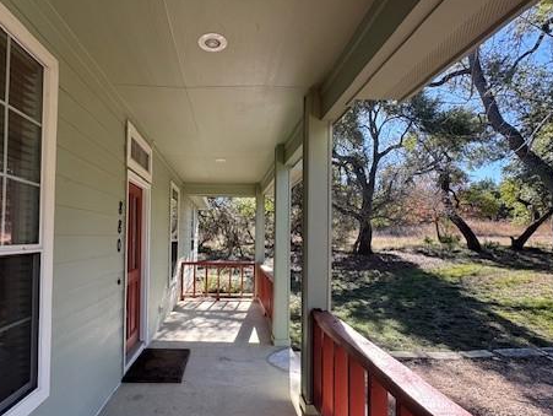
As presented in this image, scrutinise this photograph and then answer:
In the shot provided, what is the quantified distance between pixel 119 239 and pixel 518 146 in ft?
20.5

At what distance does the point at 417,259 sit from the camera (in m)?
11.1

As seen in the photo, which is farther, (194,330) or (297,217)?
(297,217)

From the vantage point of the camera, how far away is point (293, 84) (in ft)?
9.37

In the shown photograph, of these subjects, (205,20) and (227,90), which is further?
(227,90)

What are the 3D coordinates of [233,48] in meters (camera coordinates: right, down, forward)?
(-0.28, -0.99, 2.27)

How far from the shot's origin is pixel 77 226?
2.21 metres

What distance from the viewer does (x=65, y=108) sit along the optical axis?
204cm

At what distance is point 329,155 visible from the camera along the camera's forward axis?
3.05 meters

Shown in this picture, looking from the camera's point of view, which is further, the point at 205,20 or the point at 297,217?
the point at 297,217

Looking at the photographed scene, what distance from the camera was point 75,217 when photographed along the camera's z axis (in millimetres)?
2171

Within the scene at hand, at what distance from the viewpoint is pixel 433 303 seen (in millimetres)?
8987

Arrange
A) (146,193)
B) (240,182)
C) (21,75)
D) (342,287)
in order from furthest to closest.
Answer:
(342,287), (240,182), (146,193), (21,75)

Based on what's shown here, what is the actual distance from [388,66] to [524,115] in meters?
4.84

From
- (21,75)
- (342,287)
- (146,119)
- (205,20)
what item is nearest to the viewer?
(21,75)

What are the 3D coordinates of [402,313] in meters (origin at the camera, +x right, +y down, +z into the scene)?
(2.85, 2.45, 8.45)

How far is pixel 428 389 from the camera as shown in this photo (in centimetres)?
144

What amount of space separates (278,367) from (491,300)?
7134 millimetres

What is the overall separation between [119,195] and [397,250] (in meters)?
9.81

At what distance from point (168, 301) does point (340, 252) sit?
6883 mm

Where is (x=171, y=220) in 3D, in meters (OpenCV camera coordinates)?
(-1.86, 0.22, 6.03)

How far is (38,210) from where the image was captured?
1.76 metres

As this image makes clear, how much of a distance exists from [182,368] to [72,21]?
3194 mm
